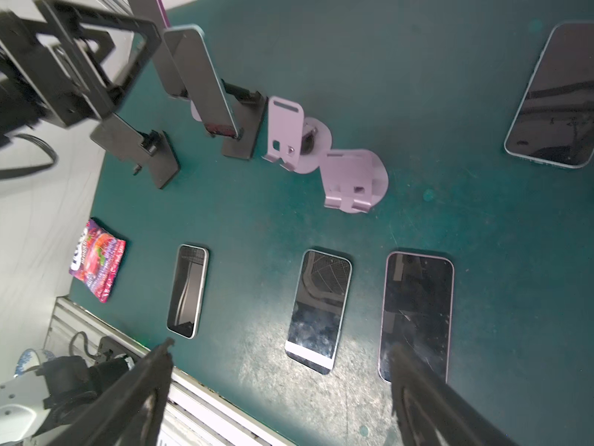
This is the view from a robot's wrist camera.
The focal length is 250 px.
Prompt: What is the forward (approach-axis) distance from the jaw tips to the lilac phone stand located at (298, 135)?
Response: 27.6 cm

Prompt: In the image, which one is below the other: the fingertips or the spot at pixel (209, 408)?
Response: the spot at pixel (209, 408)

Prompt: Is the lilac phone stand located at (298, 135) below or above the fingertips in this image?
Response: above

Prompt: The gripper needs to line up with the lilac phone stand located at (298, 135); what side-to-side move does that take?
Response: 2.8 cm to the right

